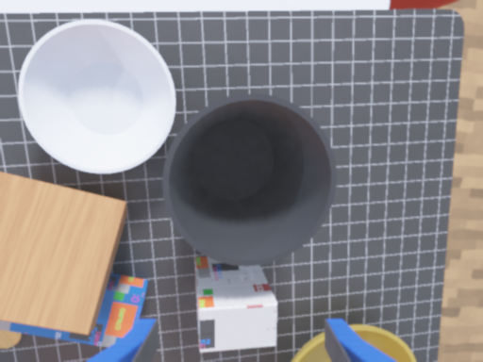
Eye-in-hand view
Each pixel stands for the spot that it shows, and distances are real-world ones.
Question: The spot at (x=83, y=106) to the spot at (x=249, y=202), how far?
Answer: 12.2 cm

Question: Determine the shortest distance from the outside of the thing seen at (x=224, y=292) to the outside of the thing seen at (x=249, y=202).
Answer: 2.7 cm

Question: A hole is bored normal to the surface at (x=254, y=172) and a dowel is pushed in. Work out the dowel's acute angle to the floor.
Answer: 90°

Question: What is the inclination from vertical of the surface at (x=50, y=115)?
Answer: 43°

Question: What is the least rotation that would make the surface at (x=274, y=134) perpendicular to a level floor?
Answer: 10°

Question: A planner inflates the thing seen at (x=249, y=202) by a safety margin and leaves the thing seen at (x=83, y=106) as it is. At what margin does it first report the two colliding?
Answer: 1.2 cm

